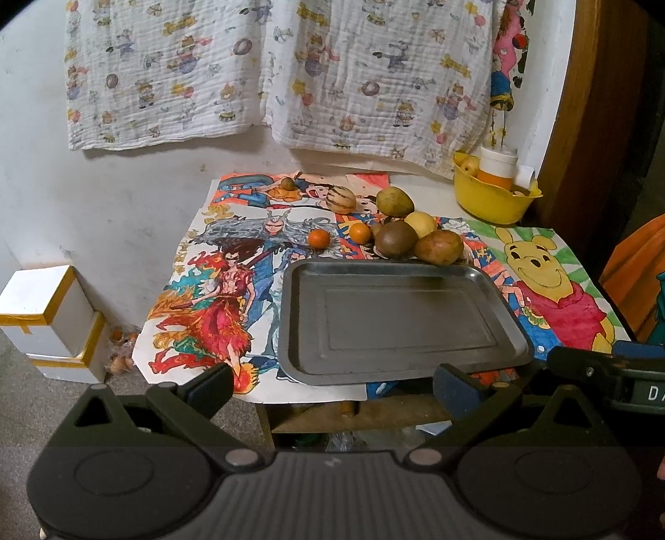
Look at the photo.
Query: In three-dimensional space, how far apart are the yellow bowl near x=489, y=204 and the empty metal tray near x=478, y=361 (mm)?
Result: About 361mm apart.
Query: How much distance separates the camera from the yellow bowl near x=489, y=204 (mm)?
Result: It's roughly 560mm from the lens.
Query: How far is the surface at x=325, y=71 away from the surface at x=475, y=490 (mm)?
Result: Straight line: 631mm.
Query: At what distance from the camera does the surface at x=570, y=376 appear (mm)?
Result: 127mm.
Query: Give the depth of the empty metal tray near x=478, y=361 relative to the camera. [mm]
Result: It's about 327mm away.
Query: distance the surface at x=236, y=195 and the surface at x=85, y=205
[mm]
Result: Just about 494mm.
